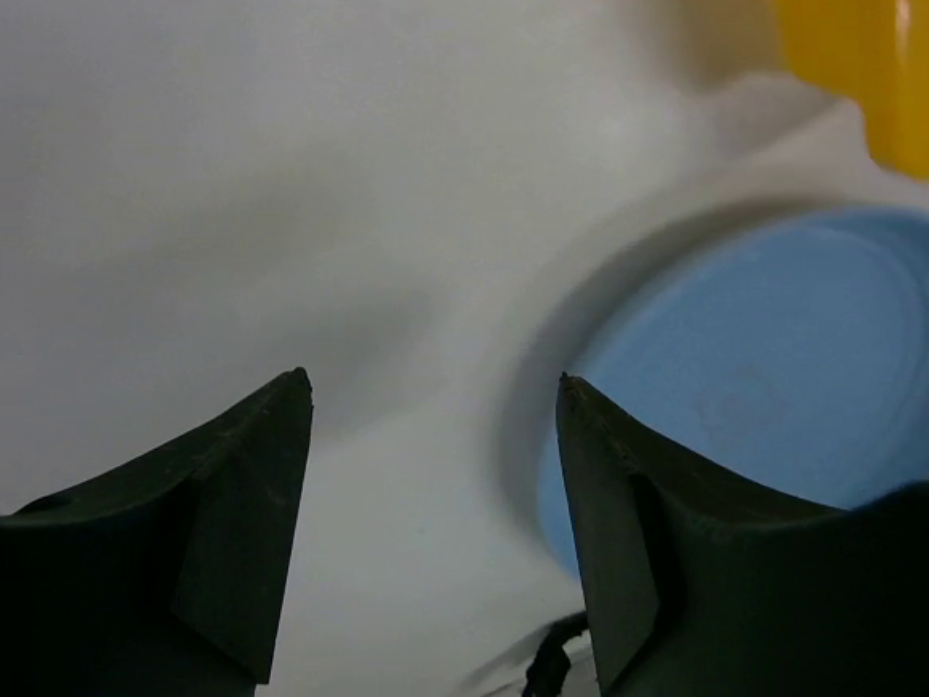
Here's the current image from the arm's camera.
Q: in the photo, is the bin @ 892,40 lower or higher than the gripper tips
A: higher
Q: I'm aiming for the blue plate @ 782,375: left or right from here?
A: right
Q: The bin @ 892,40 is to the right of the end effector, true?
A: yes
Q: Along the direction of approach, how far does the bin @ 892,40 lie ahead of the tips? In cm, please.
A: 5.0 cm
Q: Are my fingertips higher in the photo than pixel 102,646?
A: yes
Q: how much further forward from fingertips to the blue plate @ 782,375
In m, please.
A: 0.064 m
